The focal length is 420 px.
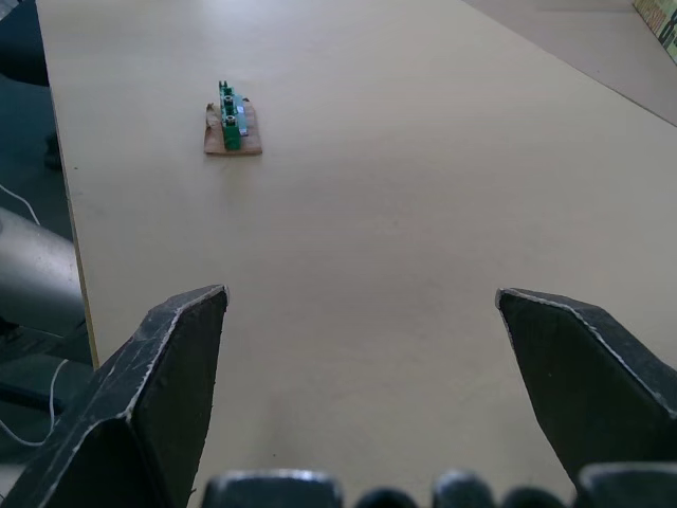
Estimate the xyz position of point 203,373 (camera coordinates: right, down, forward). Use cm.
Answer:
(-2.8, 2.5, 8.5)

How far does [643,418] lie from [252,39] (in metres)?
0.342

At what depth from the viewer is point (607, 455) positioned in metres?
0.068

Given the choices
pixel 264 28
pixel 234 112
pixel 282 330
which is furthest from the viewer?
pixel 264 28

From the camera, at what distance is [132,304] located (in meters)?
0.160

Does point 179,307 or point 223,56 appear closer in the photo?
point 179,307

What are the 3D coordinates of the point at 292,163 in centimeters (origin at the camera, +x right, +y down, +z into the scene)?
(-2.5, -4.9, 22.5)

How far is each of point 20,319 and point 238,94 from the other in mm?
269

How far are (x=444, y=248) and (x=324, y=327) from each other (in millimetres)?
70

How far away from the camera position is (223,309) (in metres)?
0.105

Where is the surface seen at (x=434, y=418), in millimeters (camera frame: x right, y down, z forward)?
(32, 55, 136)

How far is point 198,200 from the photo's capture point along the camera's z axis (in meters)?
0.200

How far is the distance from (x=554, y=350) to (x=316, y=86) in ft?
0.810

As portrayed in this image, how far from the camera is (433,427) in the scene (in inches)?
5.28

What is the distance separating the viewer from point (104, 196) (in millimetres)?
199

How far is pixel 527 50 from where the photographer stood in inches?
13.92

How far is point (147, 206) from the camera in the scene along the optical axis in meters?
0.196

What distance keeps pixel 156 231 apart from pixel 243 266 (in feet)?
0.152

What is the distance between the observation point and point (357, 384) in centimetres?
14.4

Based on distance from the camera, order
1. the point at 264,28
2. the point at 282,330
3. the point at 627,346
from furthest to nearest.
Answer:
the point at 264,28, the point at 282,330, the point at 627,346

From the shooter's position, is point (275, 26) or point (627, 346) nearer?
point (627, 346)

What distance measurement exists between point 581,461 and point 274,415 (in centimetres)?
8.7

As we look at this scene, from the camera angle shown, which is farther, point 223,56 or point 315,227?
point 223,56
